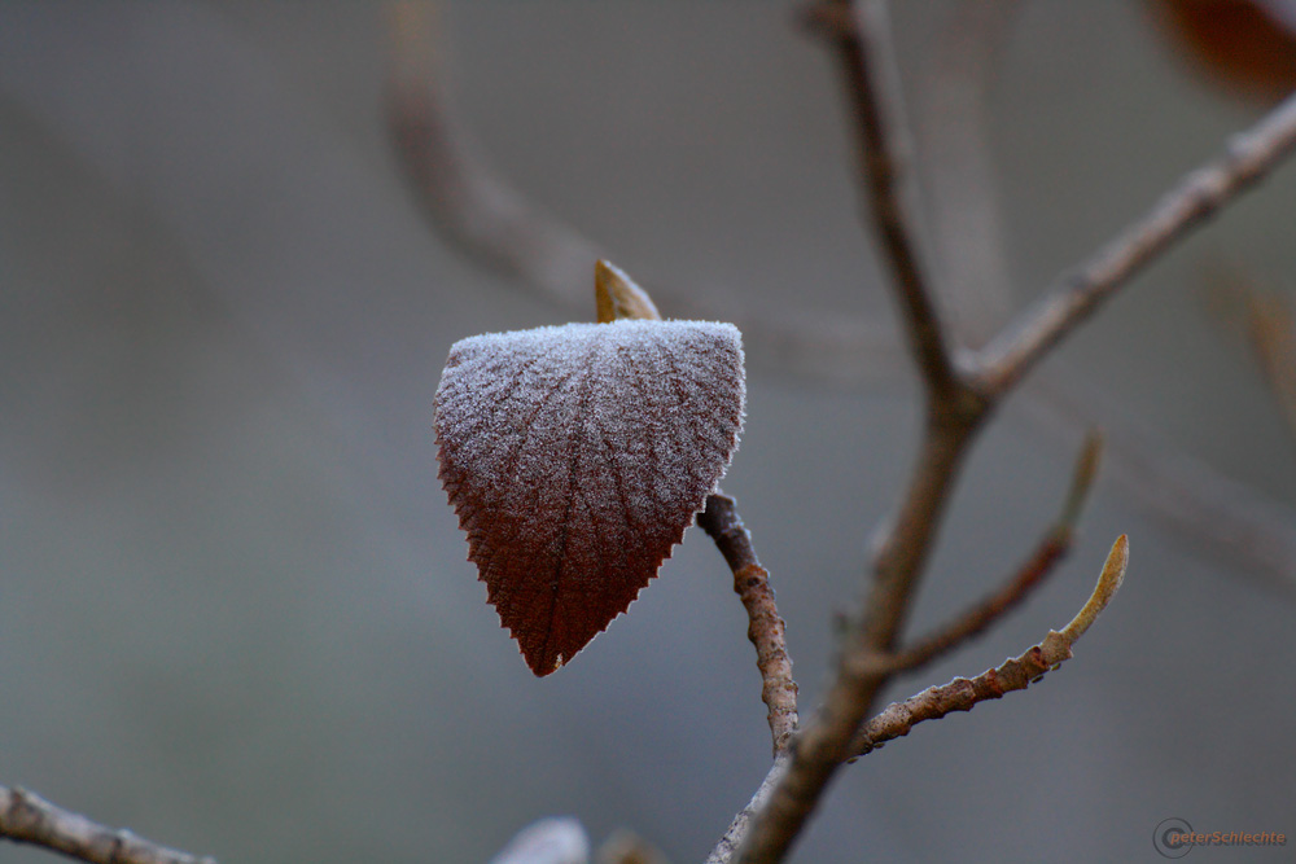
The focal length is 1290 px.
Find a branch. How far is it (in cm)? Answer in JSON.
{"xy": [726, 536], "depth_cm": 15.8}
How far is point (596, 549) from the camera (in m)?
0.143
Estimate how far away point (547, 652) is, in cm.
14.5
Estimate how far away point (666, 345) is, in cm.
14.7
